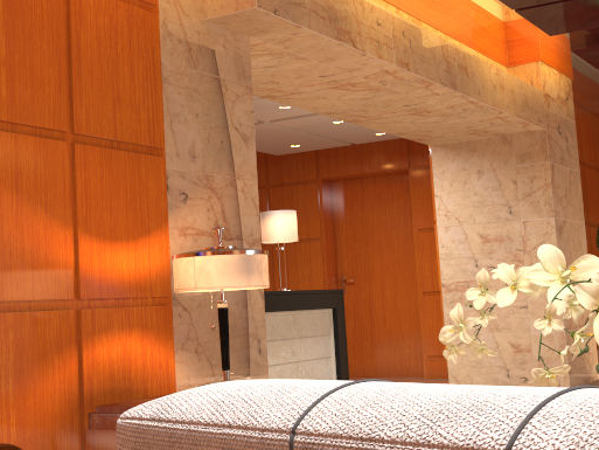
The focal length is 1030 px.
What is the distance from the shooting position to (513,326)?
1150 cm

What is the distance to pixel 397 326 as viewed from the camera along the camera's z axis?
45.7 ft

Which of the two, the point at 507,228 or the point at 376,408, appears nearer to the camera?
the point at 376,408

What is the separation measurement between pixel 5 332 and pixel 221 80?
243 centimetres

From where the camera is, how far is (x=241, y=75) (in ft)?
21.2

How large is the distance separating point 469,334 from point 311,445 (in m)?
1.57

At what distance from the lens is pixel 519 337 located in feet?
37.6

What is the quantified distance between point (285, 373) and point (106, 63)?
528cm

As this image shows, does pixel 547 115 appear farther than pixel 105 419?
Yes

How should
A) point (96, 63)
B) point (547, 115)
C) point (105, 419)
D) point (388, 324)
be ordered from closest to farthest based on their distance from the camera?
point (105, 419)
point (96, 63)
point (547, 115)
point (388, 324)

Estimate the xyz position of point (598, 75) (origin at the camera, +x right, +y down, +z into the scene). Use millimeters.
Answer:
(4376, -2212, 15722)

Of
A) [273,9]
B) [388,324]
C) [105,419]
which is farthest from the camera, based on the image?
[388,324]

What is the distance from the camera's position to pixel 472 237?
38.5 ft

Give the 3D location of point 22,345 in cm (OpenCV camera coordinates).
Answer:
(-122, 53, 448)

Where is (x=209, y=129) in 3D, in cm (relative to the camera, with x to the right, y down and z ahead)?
(-53, -57, 608)

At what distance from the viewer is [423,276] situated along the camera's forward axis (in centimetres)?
1339

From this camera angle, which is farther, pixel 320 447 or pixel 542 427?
pixel 320 447

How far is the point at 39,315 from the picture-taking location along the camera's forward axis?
4586 mm

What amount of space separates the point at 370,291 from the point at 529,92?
4134mm

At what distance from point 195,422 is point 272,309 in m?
8.98

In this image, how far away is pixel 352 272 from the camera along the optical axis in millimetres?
14257

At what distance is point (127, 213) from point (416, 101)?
4527 mm

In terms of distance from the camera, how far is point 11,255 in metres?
4.46
